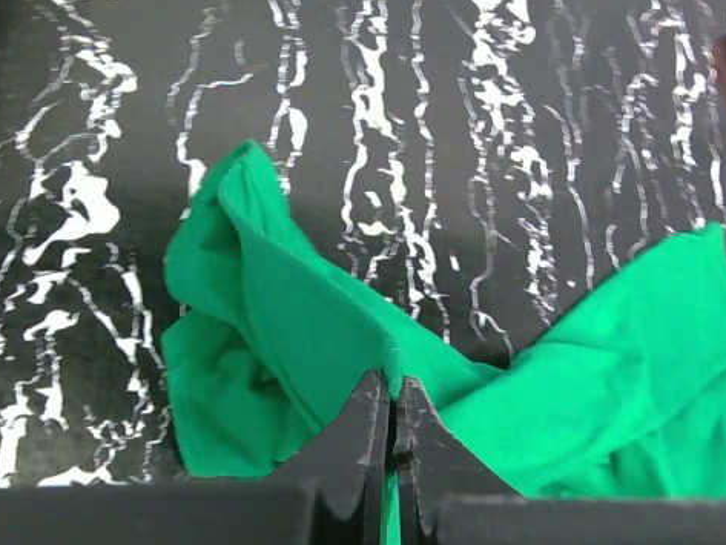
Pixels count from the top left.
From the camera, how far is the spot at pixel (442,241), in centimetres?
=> The depth is 40.2 centimetres.
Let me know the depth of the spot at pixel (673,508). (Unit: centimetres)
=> About 3.2 centimetres from the camera.
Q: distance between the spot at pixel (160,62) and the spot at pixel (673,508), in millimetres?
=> About 374 millimetres.
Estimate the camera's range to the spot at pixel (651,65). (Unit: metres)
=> Maybe 0.547 metres.
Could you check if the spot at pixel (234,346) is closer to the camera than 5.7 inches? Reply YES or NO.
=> NO
